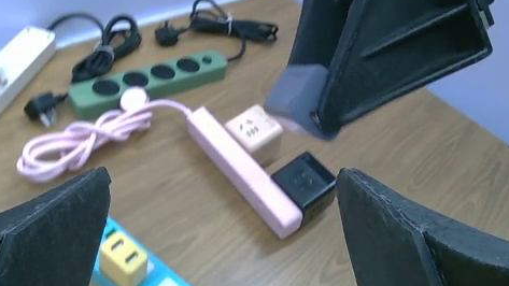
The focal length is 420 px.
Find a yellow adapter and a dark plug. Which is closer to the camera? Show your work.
Yellow adapter: at (123, 262), depth ≈ 36.0 cm
Dark plug: at (41, 106), depth ≈ 52.4 cm
Compare the depths: 36.0 < 52.4
Closer to the camera: yellow adapter
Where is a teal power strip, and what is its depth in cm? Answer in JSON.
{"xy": [92, 97], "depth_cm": 55.6}
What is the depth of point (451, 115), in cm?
76.4
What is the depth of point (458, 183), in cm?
63.7
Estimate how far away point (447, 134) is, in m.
0.718
